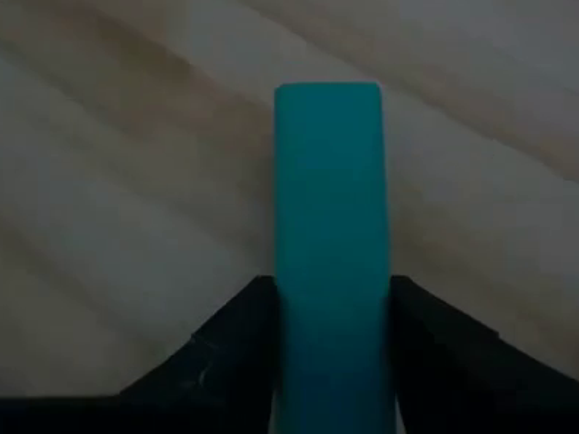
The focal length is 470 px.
distance camera the cyan block at x=328, y=252
93 millimeters.
Please compute the straight-line distance between the cyan block at x=328, y=252 and point x=264, y=120.
51 millimeters.
Is point x=169, y=41 at less than 60 millimeters from the camera?
No.
Could you estimate how far point x=264, y=120 is from the camera?
129 millimeters.
In terms of depth, which comes first from the camera: point x=327, y=430 or point x=296, y=13?
Point x=327, y=430.
Work out how far point x=169, y=41 is from point x=296, y=13.
37 millimeters.
